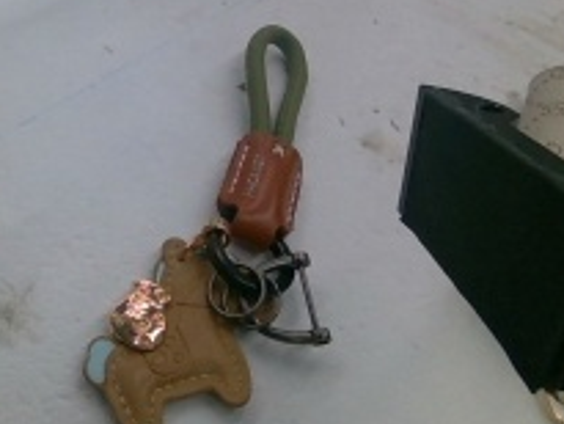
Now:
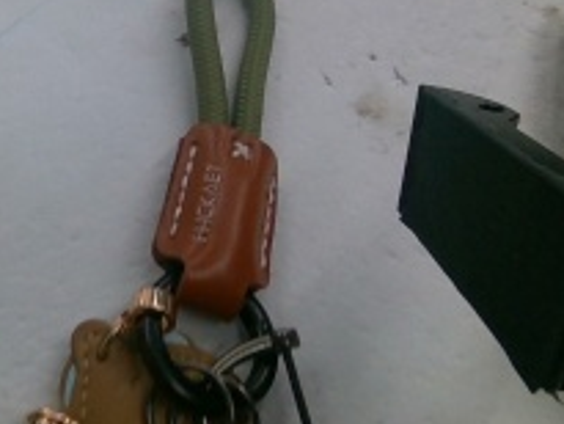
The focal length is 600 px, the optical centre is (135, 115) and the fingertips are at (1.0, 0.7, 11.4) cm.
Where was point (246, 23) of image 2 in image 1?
[286, 81]
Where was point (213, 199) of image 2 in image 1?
[258, 175]
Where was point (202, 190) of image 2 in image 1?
[252, 169]
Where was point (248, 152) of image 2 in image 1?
[283, 152]
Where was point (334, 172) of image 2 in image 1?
[342, 178]
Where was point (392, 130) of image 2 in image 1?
[386, 158]
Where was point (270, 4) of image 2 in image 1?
[305, 68]
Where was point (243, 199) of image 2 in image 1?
[278, 179]
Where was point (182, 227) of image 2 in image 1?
[238, 189]
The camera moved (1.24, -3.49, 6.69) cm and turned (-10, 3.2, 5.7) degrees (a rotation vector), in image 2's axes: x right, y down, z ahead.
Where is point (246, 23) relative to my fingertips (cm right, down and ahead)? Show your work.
Match in image 1: (286, 81)
Lens distortion: small
Corrected for the turn = (286, 81) rotated by (10, -3.2, -5.7) degrees = (245, -39)
Shift in y = -39 - 23 = -62 px
Pixels from centre = -39 - 115 = -154 px
Depth = (focal length * move down - pixels from centre * move ahead) / shift = (600 * (-3.49) - (-154) * 6.69) / (-62) = (-2094 - (-1030.26)) / (-62) = -1063.74 / (-62) = 17.2 cm
Right of the camera = (x - centre x) * depth / focal length = (246 - 135) * 17.2 / 600 = 3.2 cm
Down from the camera = (y - centre y) * depth / focal length = (23 - 115) * 17.2 / 600 = -2.6 cm
From the fingertips = (right, down, depth) - fingertips = (3.2, -2.6, 17.2) - (1.0, 0.7, 11.4) = (2.2, -3.3, 5.8) cm
Between the fingers? no
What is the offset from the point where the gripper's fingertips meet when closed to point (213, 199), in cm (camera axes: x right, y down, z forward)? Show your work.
Match in image 1: (258, 175)
Lens distortion: small
Corrected for the turn = (258, 175) rotated by (10, -3.2, -5.7) degrees = (223, 59)
Shift in y = 59 - 199 = -140 px
Pixels from centre = 59 - 115 = -56 px
Depth = (focal length * move down - pixels from centre * move ahead) / shift = (600 * (-3.49) - (-56) * 6.69) / (-140) = (-2094 - (-374.64)) / (-140) = -1719.36 / (-140) = 12.3 cm
Right of the camera = (x - centre x) * depth / focal length = (213 - 135) * 12.3 / 600 = 1.6 cm
Down from the camera = (y - centre y) * depth / focal length = (199 - 115) * 12.3 / 600 = 1.7 cm
From the fingertips = (right, down, depth) - fingertips = (1.6, 1.7, 12.3) - (1.0, 0.7, 11.4) = (0.6, 1.0, 0.9) cm
Between the fingers? maybe
